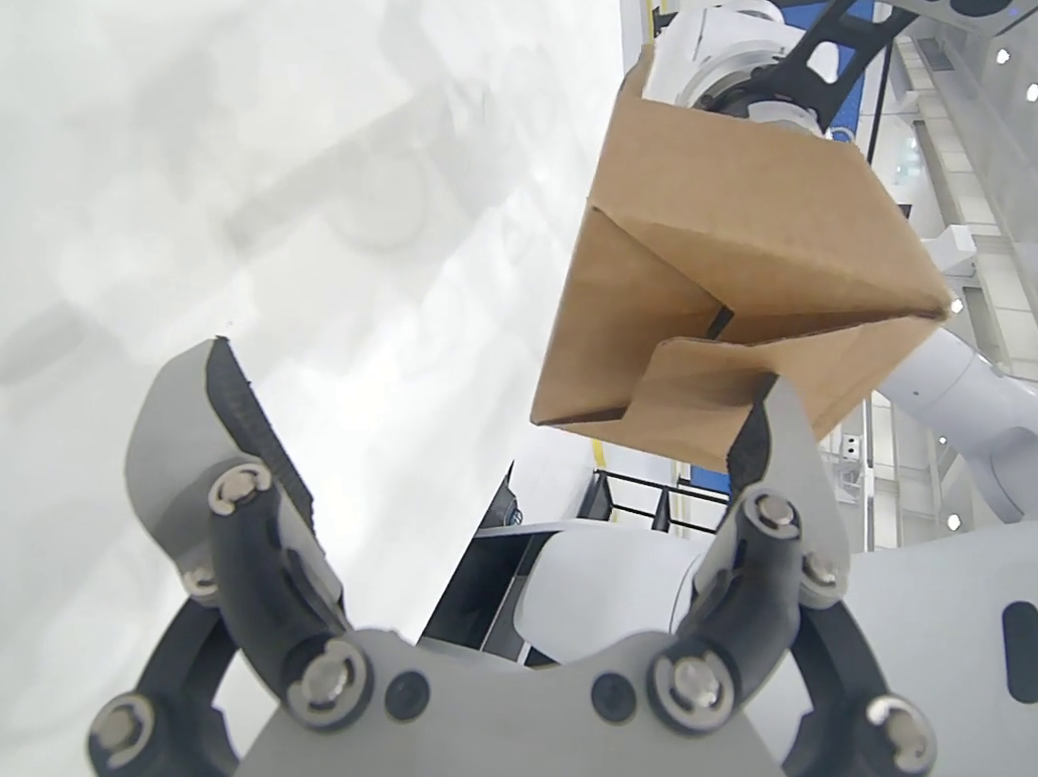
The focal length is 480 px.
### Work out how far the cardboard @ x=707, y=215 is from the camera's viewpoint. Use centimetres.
The cardboard @ x=707, y=215 sits about 10.6 cm away.

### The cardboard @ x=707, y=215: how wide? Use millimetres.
Somewhere near 80 mm.

